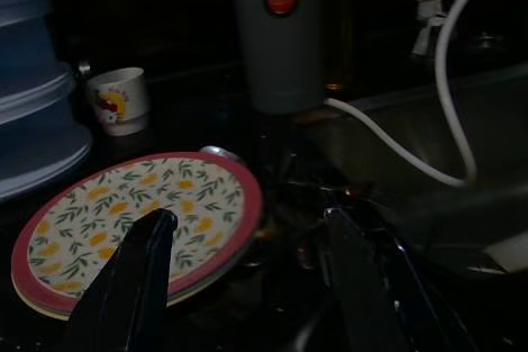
Width across the mug seen at (123, 99), please. A rough figure will do.
8 cm

Tell me the distance from the viewpoint to the mug seen at (123, 99). A rough figure will do.
63 cm

